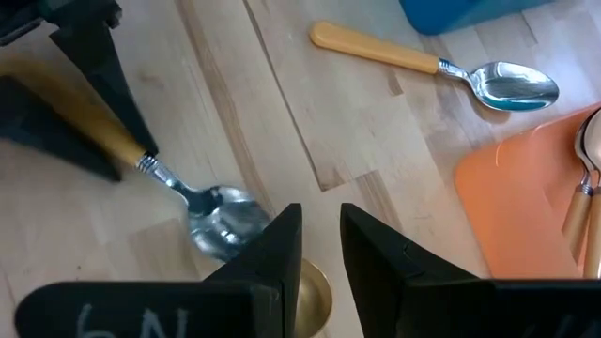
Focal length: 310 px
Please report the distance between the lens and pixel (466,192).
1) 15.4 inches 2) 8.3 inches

2

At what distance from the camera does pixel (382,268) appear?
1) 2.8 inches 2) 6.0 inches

1

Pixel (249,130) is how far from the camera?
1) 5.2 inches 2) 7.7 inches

2

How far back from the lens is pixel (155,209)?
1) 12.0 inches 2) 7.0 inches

2

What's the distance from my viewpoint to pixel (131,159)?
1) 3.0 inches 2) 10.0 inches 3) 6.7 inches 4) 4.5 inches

3

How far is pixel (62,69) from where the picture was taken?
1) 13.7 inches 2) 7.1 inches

2

